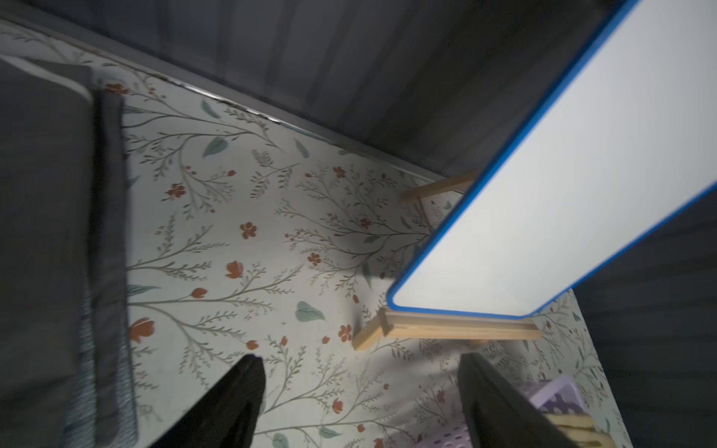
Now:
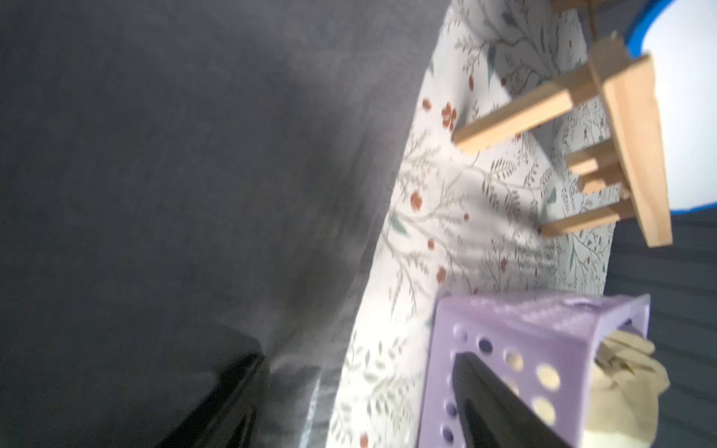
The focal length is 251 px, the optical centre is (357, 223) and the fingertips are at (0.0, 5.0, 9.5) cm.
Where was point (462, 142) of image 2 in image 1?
[362, 344]
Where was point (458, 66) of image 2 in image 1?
[341, 298]
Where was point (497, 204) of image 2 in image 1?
[412, 355]
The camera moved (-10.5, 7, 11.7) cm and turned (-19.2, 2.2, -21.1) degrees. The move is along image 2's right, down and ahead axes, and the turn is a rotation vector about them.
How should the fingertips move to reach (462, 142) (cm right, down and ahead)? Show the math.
Match in image 1: (362, 344)
Lens distortion: small
With the camera's turn undone = (362, 344) rotated by (19.2, -2.2, 21.1) degrees = (327, 246)
Disparity in x = 327 - 462 = -135 px
Pixels from centre = 327 - 357 = -30 px
Depth = (focal length * move right - pixels from centre * move ahead) / disparity = (251 * (-10.5) - (-30) * 11.7) / (-135) = (-2635.5 - (-351)) / (-135) = -2284.5 / (-135) = 16.9 cm
Right of the camera: about 7.2 cm
Down from the camera: about -5.1 cm
From the fingertips = (right, down, depth) - fingertips = (7.2, -5.1, 16.9) - (0.0, 5.0, 9.5) = (7.2, -10.1, 7.4) cm
Between the fingers? no
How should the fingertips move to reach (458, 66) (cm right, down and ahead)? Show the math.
Match in image 1: (341, 298)
Lens distortion: small
With the camera's turn undone = (341, 298) rotated by (19.2, -2.2, 21.1) degrees = (322, 202)
Disparity in x = 322 - 458 = -136 px
Pixels from centre = 322 - 357 = -35 px
Depth = (focal length * move right - pixels from centre * move ahead) / disparity = (251 * (-10.5) - (-35) * 11.7) / (-136) = (-2635.5 - (-409.5)) / (-136) = -2226 / (-136) = 16.4 cm
Right of the camera: about 6.6 cm
Down from the camera: about -9.6 cm
From the fingertips = (right, down, depth) - fingertips = (6.6, -9.6, 16.4) - (0.0, 5.0, 9.5) = (6.6, -14.6, 6.9) cm
Between the fingers? no
